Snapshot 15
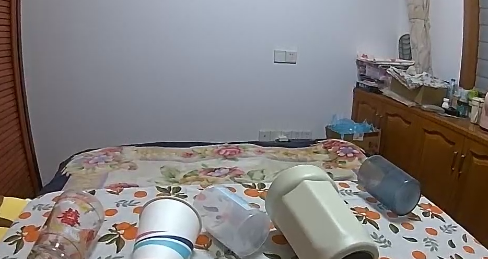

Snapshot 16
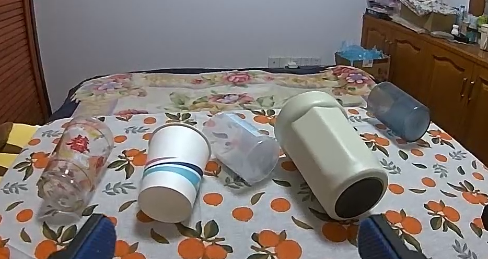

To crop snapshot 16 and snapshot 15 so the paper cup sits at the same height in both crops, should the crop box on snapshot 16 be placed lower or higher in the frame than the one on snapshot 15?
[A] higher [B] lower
A
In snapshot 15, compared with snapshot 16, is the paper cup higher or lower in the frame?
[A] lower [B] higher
A
